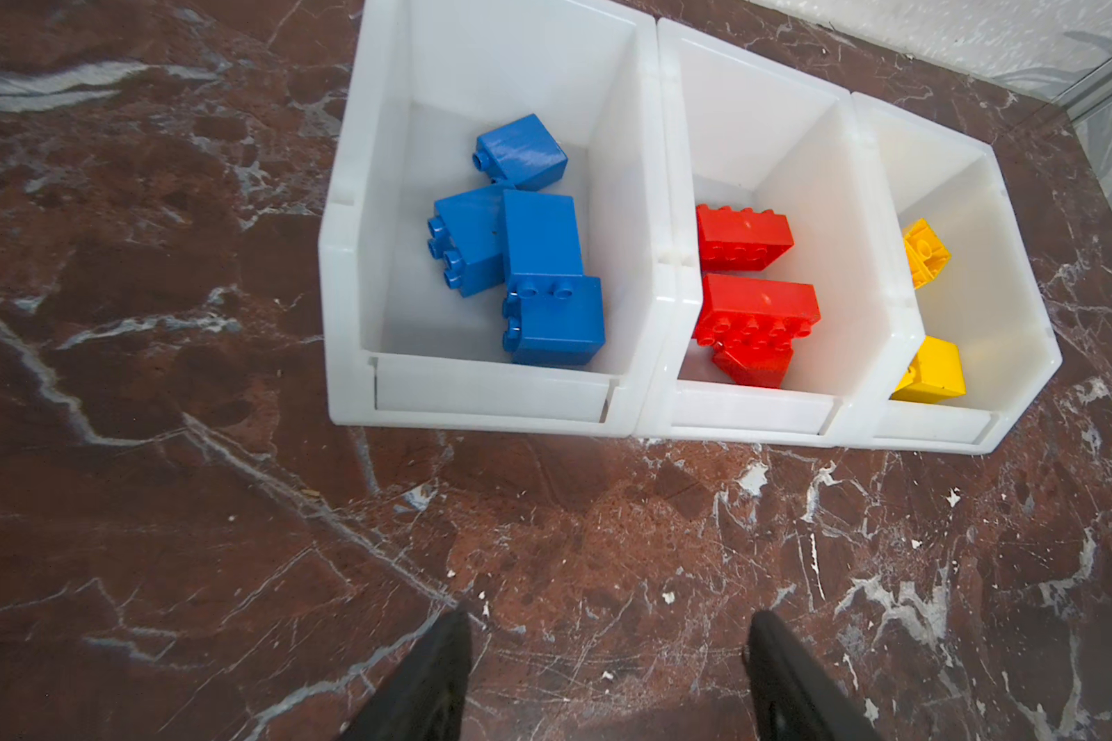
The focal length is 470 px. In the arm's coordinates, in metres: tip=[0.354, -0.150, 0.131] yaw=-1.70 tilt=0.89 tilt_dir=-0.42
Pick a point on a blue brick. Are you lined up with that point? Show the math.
Blue brick: at (521, 156)
Where the gripper would land, going straight down: (508, 604)
Error right in the picture ≈ -0.011 m (measured parallel to the ground, though from here the point appears right of the landing spot)
Error up in the picture ≈ 0.202 m
Picture right, in the arm's axes = (cos(yaw), sin(yaw)) = (cos(-1.70), sin(-1.70)) = (-0.129, -0.992)
Picture up, in the arm's axes = (-sin(yaw), cos(yaw)) = (0.992, -0.129)
Move = error right · picture right + error up · picture up = -0.011 · (-0.129, -0.992) + 0.202 · (0.992, -0.129) = (0.202, -0.015) m
New position = tip + move = (0.354, -0.150) + (0.202, -0.015) = (0.556, -0.165) m
Distance to move = √(0.202² + (-0.015)²) = 0.203 m
Lined up (within 0.02 m)? 0.203 ≥ 0.02, so no
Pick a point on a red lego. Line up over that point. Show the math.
Red lego: at (761, 313)
Where the gripper would land, going straight down: (508, 604)
Error right in the picture ≈ 0.108 m
Error up in the picture ≈ 0.122 m
Picture right, in the arm's axes = (cos(yaw), sin(yaw)) = (cos(-1.70), sin(-1.70)) = (-0.129, -0.992)
Picture up, in the arm's axes = (-sin(yaw), cos(yaw)) = (0.992, -0.129)
Move = error right · picture right + error up · picture up = 0.108 · (-0.129, -0.992) + 0.122 · (0.992, -0.129) = (0.107, -0.123) m
New position = tip + move = (0.354, -0.150) + (0.107, -0.123) = (0.461, -0.273) m
Distance to move = √(0.107² + (-0.123)²) = 0.163 m
Already lined up (within 0.02 m)? 0.163 ≥ 0.02, so no
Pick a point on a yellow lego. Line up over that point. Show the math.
Yellow lego: at (933, 379)
Where the gripper would land, going straight down: (508, 604)
Error right in the picture ≈ 0.245 m
Error up in the picture ≈ 0.111 m
Picture right, in the arm's axes = (cos(yaw), sin(yaw)) = (cos(-1.70), sin(-1.70)) = (-0.129, -0.992)
Picture up, in the arm's axes = (-sin(yaw), cos(yaw)) = (0.992, -0.129)
Move = error right · picture right + error up · picture up = 0.245 · (-0.129, -0.992) + 0.111 · (0.992, -0.129) = (0.079, -0.257) m
New position = tip + move = (0.354, -0.150) + (0.079, -0.257) = (0.433, -0.407) m
Distance to move = √(0.079² + (-0.257)²) = 0.269 m
Already lined up (within 0.02 m)? 0.269 ≥ 0.02, so no
